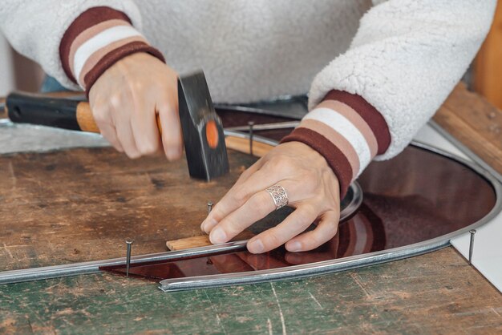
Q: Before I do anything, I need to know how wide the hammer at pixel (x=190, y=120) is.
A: 10.1 cm
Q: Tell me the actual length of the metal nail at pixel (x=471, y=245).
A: 3.6 cm
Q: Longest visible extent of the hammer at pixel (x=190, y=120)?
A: 23.0 cm
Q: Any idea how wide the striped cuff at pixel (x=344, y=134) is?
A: 8.8 cm
